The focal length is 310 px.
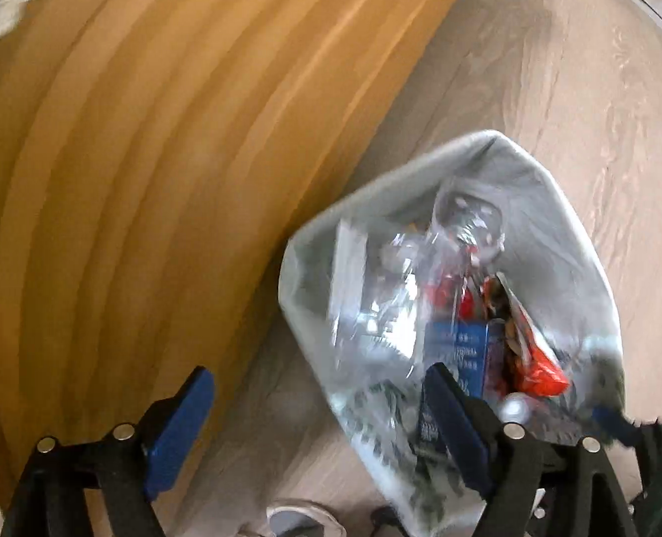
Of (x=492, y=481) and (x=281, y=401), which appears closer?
(x=492, y=481)

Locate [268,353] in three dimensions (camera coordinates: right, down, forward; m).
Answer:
(-0.087, 0.119, 0.413)

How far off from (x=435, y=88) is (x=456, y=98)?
3.3cm

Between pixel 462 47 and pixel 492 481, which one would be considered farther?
pixel 462 47

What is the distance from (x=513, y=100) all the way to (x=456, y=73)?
95 mm

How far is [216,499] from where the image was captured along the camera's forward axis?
422 mm

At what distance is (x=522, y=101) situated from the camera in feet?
1.14

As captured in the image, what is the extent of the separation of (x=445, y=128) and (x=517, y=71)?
19.3cm

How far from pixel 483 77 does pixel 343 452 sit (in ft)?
1.97

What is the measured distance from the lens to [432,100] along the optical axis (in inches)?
14.64

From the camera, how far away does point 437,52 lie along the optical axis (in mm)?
370

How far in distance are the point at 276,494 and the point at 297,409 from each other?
17.8cm

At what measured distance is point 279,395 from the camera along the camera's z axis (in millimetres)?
409

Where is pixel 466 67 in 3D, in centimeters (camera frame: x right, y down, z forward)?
(20.8, -30.9, 36.3)

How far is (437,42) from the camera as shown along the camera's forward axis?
0.37 meters

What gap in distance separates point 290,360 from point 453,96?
442mm

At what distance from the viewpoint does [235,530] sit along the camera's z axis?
1.364 feet

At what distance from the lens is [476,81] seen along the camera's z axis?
361 millimetres

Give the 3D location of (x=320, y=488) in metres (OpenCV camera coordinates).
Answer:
(-0.013, 0.347, 0.397)

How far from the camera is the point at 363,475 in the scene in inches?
15.46
